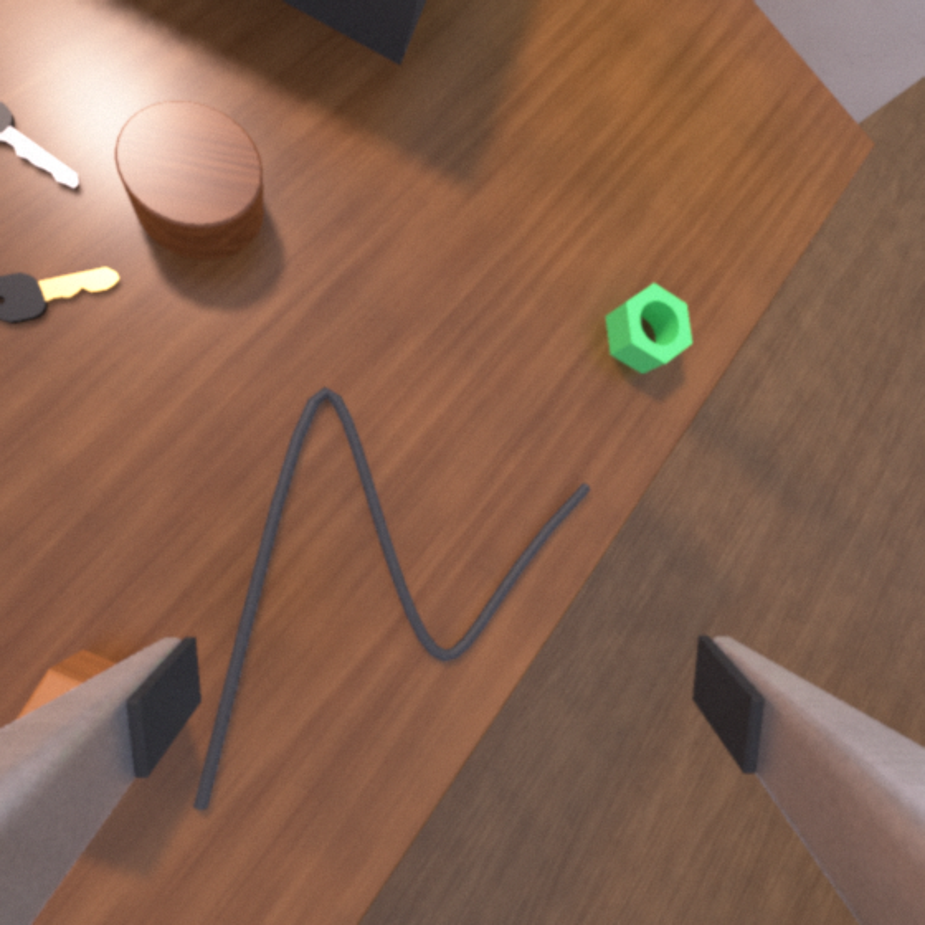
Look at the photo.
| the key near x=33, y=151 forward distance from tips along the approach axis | 160 mm |
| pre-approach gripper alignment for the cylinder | left 103 mm, up 129 mm |
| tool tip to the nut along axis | 225 mm |
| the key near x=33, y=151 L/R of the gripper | left |
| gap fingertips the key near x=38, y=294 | 234 mm |
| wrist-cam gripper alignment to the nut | right 120 mm, up 75 mm |
